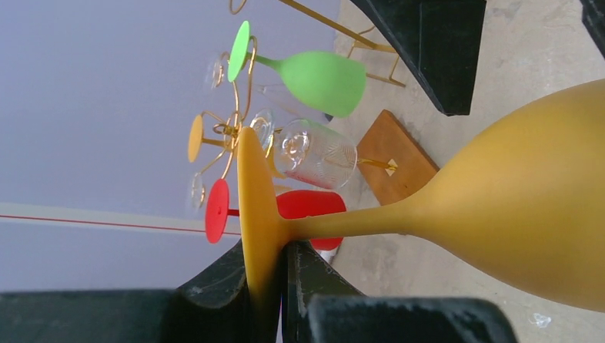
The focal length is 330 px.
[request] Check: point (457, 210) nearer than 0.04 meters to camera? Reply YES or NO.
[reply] NO.
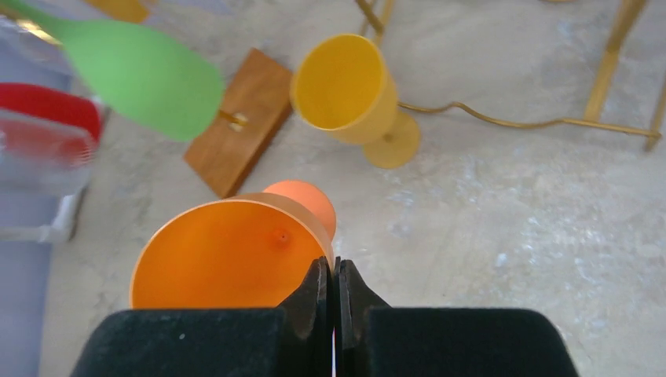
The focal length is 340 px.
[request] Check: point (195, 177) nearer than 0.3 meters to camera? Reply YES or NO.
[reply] NO.
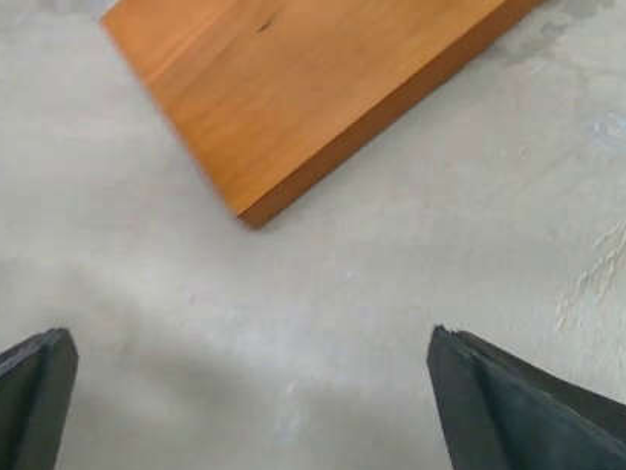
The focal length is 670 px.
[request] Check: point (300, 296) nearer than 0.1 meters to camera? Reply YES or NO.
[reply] NO.
